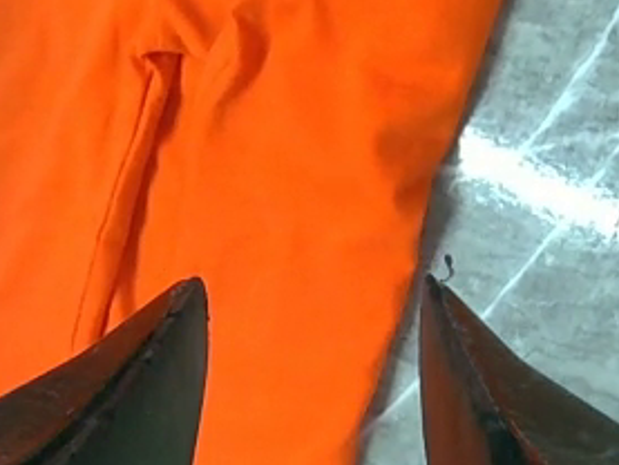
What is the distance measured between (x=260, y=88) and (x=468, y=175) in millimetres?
75

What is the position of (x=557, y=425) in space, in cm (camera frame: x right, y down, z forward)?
(2.4, 1.9, 8.6)

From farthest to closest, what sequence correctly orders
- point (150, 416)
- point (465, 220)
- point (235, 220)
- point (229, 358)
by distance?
point (229, 358)
point (235, 220)
point (465, 220)
point (150, 416)

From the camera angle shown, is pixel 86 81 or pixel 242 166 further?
pixel 86 81

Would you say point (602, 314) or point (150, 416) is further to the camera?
point (602, 314)

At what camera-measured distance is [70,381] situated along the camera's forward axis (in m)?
0.101

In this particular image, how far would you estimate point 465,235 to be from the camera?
0.261 meters

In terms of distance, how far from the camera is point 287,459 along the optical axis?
32.7 centimetres

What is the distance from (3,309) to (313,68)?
0.239m

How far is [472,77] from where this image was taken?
24.1 cm

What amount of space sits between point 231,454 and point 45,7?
7.51 inches

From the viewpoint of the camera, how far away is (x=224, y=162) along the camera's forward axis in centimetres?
30.6

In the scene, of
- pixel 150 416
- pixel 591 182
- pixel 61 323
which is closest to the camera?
pixel 150 416

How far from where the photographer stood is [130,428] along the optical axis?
100 millimetres

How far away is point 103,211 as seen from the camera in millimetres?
351

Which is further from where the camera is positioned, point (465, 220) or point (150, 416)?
point (465, 220)

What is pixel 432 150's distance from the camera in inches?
9.95

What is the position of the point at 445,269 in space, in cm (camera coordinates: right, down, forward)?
(4.2, 1.1, 26.9)

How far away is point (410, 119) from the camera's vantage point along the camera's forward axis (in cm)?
25.1

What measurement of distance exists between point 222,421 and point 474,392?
0.861 ft

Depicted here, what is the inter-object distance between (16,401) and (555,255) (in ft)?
0.591

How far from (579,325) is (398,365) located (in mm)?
67

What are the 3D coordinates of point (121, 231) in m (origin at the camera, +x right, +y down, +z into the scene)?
(-0.074, -0.001, 0.351)
